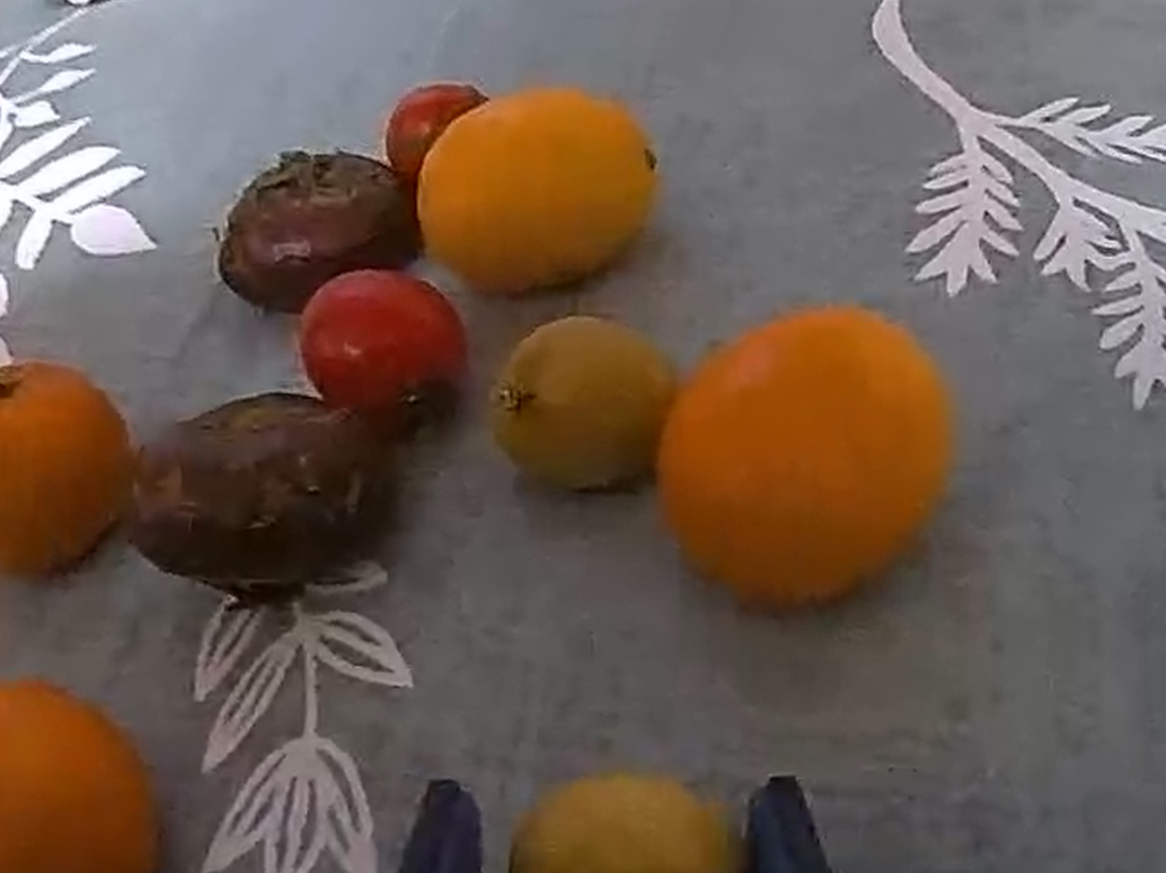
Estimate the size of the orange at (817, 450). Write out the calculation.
True span ~ 4.1 cm
Edge pixels: (674, 534), (941, 378)
Span in pixels = sqrt((941 - 674)**2 + (534 - 378)**2) = 309 px
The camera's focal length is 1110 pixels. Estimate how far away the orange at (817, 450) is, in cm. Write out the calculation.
Depth = focal length * true span / span in pixels = 1110 * 4.1 / 309 = 14.7 cm
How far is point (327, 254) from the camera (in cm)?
21.1
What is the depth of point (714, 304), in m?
0.20
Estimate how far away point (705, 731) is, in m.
0.14
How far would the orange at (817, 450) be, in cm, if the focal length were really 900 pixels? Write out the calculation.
Depth = focal length * true span / span in pixels = 900 * 4.1 / 309 = 11.9 cm
